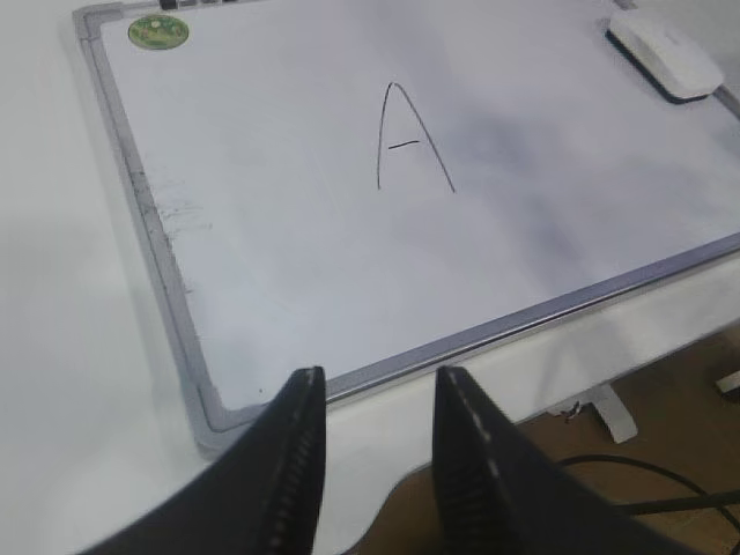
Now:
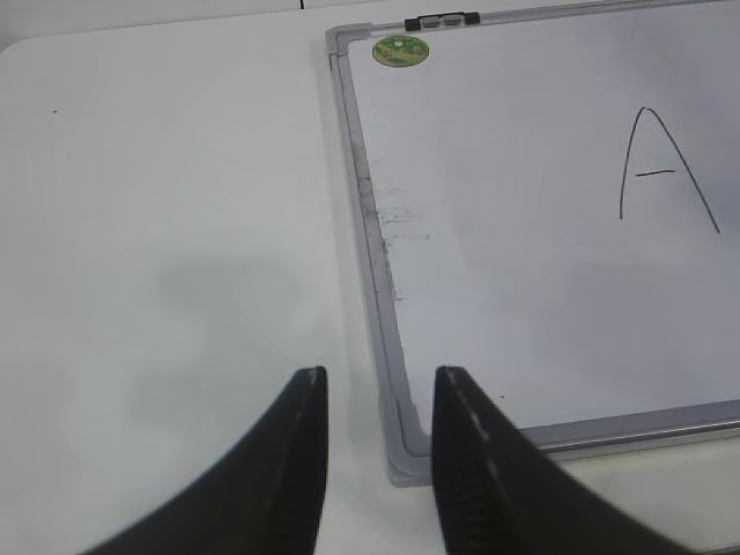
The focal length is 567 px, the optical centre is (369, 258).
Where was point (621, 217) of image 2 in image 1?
[379, 188]
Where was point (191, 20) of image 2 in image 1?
out of view
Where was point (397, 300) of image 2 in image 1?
[187, 292]
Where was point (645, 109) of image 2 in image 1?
[393, 84]
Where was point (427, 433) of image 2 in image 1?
[231, 409]
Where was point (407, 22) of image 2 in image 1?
[162, 0]
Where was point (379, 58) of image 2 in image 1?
[137, 41]
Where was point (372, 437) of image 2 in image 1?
[178, 425]
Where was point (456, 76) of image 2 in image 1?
[219, 58]
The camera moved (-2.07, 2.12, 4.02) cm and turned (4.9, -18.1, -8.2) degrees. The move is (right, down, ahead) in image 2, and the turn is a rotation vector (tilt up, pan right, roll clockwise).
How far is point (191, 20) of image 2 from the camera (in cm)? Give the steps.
Match in image 1: out of view, so can't triangulate
Depth by eye ≈ 63.1 cm
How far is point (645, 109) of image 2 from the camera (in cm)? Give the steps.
Match in image 1: (393, 84)
Lens distortion: small
Corrected for the turn = (393, 84) rotated by (-4.9, 18.1, 8.2) degrees = (601, 144)
Disparity in x = 601 − 645 = -44 px
Pixels from centre = 601 − 369 = 232 px
Depth = (focal length × move right − pixels from centre × move ahead) ÷ disparity = (567 × (-2.07) − 232 × 4.02) ÷ (-44) = (-1173.69 − 932.64) ÷ (-44) = -2106.33 ÷ (-44) = 47.9 cm
